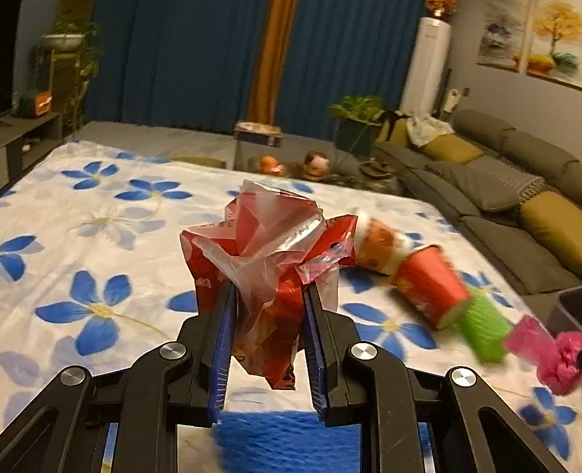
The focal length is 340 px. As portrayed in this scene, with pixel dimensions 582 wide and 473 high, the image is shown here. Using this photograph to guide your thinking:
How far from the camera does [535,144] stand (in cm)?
184.2

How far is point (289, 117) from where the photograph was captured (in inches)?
128.69

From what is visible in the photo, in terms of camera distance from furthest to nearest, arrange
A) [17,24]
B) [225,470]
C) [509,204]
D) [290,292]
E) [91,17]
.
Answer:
1. [91,17]
2. [509,204]
3. [17,24]
4. [225,470]
5. [290,292]

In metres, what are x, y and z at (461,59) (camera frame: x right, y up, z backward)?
(1.834, 1.793, -2.783)

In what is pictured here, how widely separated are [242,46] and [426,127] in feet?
6.182

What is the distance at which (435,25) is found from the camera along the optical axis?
2641 millimetres

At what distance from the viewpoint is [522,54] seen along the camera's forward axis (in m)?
1.994

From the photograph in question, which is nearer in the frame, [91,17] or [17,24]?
[17,24]

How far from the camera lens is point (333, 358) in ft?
0.248

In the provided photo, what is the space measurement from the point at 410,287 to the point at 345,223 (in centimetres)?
25.6

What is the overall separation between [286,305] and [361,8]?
11.835 feet

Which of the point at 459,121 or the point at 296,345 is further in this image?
the point at 459,121

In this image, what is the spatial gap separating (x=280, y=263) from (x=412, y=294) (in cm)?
28.7

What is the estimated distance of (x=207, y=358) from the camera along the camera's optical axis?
0.075m

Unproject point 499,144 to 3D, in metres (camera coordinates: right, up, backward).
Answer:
(1.646, 0.668, -2.149)

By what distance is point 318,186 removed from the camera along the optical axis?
2.085ft

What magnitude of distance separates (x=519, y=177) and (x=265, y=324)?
2308 millimetres

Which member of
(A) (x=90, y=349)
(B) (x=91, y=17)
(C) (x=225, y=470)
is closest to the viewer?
(C) (x=225, y=470)

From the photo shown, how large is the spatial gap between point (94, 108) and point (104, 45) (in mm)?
665

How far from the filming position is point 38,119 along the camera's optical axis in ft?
4.577

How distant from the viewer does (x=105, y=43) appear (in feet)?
8.094

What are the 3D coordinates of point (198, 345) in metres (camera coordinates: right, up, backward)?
(-0.024, -0.029, -0.081)

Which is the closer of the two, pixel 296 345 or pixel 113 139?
pixel 296 345
